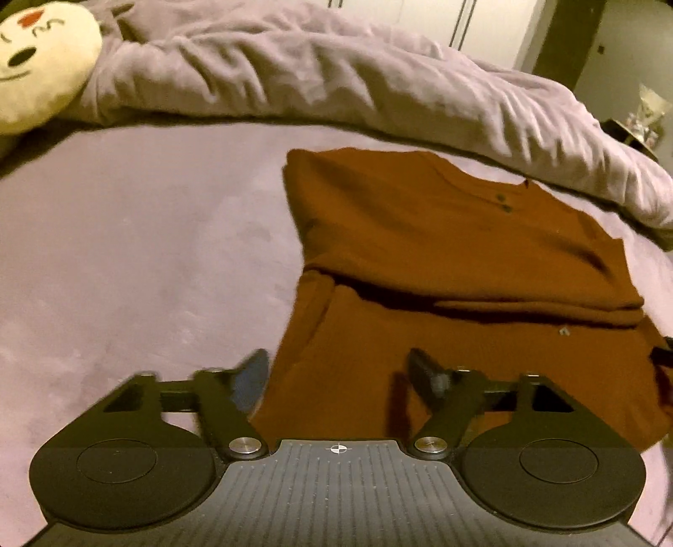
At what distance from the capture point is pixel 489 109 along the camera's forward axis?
1.266 ft

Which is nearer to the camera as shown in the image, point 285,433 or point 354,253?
point 285,433

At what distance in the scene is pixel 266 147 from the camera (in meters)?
0.342

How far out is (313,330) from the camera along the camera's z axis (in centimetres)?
18.3

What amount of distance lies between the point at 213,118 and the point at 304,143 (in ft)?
0.488

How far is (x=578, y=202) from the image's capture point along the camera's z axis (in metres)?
0.446

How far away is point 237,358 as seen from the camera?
0.570ft

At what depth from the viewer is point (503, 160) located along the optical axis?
433mm

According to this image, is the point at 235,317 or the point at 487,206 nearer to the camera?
the point at 235,317

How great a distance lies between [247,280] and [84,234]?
0.163m

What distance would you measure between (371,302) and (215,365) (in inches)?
4.26

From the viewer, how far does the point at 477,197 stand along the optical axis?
33.5 centimetres

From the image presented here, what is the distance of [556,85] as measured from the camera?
2.141ft

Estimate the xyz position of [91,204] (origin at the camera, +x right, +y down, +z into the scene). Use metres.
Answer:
(-0.241, -0.071, 0.231)

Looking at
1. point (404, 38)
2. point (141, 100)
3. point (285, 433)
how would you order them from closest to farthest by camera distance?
point (285, 433) → point (141, 100) → point (404, 38)

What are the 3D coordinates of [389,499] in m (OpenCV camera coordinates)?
(0.009, 0.040, 0.046)

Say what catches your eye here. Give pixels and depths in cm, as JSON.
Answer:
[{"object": "rust-brown knit sweater", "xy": [442, 252], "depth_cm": 25.7}, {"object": "lilac bed sheet", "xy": [147, 261], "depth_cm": 20.4}]

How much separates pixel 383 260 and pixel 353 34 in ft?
1.878
